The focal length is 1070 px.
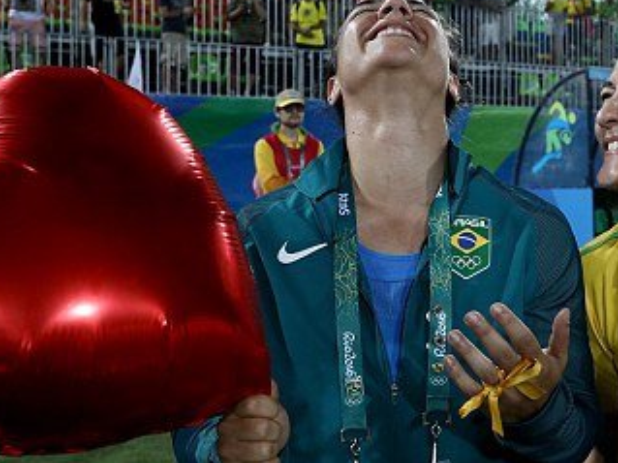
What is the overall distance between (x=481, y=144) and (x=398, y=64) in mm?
10208

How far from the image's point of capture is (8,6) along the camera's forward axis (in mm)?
11001

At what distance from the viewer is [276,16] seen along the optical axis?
40.9 feet

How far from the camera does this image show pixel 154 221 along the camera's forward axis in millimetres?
1168

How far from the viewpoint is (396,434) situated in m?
1.51

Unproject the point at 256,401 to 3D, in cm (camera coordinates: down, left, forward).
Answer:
(20, 6, 126)

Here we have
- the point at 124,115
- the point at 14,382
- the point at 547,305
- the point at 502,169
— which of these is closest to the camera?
the point at 14,382

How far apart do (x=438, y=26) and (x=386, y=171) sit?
0.27m

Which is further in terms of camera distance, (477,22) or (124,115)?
(477,22)

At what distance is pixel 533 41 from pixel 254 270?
12974mm

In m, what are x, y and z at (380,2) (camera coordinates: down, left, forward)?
(-0.36, -0.11, 1.69)

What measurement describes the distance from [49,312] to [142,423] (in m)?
0.16

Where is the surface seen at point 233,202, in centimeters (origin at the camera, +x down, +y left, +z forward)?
(-28, 74, 1075)

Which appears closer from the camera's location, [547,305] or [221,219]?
[221,219]

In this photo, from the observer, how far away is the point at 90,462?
4881 mm

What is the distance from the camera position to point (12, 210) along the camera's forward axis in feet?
3.75

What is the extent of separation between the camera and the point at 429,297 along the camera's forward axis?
1.54 metres

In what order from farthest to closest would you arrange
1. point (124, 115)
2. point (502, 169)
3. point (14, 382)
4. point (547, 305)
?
point (502, 169) > point (547, 305) > point (124, 115) > point (14, 382)

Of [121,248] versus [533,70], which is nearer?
[121,248]

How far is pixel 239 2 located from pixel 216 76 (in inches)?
37.9

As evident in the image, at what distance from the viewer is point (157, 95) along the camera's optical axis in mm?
10258

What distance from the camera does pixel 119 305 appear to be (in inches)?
43.0

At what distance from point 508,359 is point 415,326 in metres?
0.22
